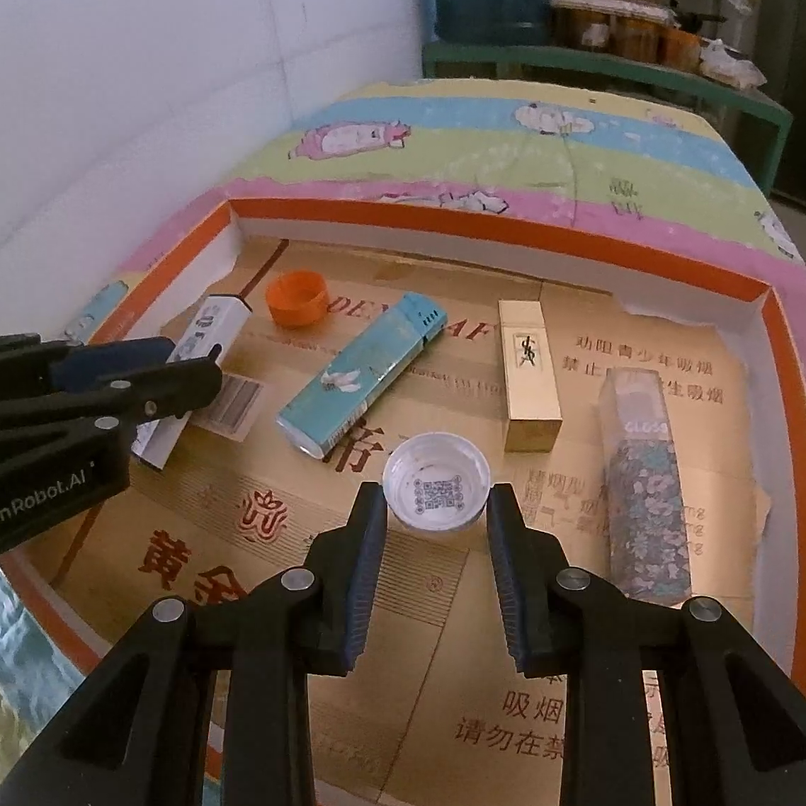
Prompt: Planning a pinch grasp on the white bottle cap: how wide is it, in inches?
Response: 1.2 in

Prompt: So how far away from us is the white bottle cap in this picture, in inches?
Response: 4.9 in

